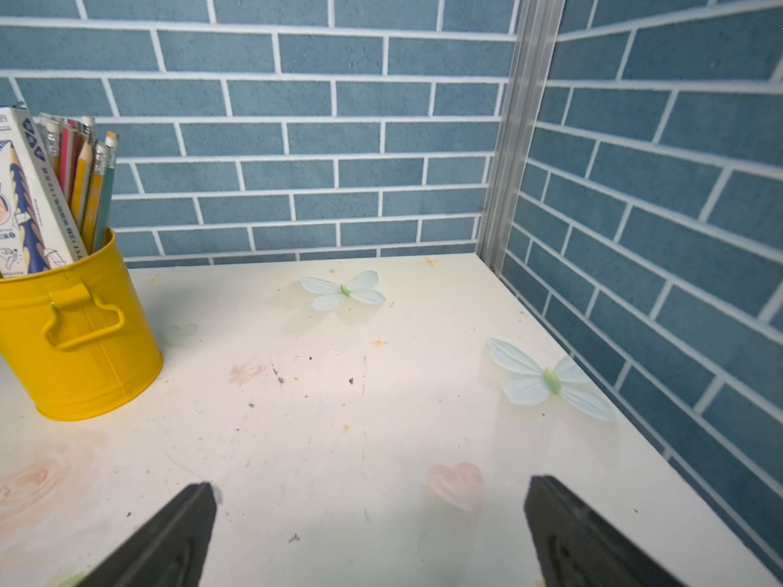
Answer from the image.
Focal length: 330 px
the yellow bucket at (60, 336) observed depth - 230 mm
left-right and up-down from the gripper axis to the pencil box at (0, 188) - left 235 mm, up 56 mm
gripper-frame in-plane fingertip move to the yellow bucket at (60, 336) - left 212 mm, down 33 mm
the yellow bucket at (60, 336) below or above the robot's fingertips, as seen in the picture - above
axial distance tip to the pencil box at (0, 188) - 157 mm
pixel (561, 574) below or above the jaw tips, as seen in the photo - below
